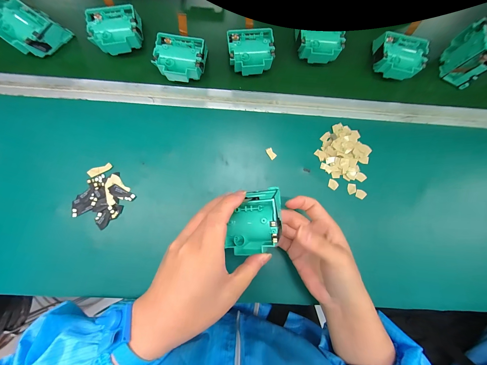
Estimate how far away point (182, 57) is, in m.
0.331
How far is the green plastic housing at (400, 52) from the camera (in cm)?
36.6
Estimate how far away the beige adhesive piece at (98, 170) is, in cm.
33.1
